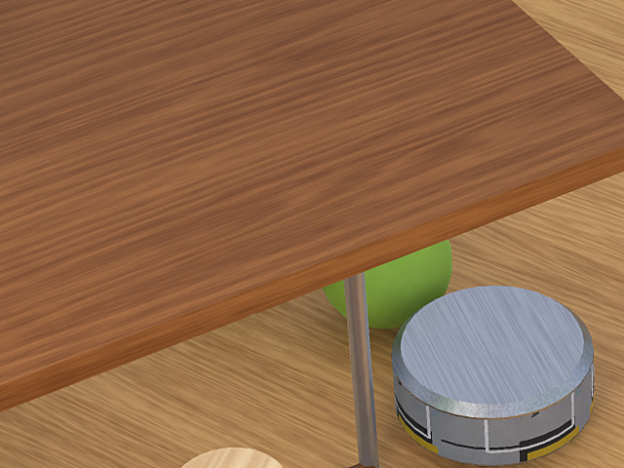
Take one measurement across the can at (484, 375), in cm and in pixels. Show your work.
Real size ≈ 8.3 cm
Edge pixels: (393, 378), (593, 373)
Size in pixels = √((593 - 393)² + (378 - 373)²) = 200 px
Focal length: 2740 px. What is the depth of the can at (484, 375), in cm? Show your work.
Distance = focal length × real size / size in pixels = 2740 × 8.3 / 200 = 113.7 cm
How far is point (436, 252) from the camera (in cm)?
119.4
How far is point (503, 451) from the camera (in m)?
1.134
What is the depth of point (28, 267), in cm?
77.3
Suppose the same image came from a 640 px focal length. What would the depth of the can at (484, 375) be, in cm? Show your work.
Distance = focal length × real size / size in pixels = 640 × 8.3 / 200 = 26.6 cm
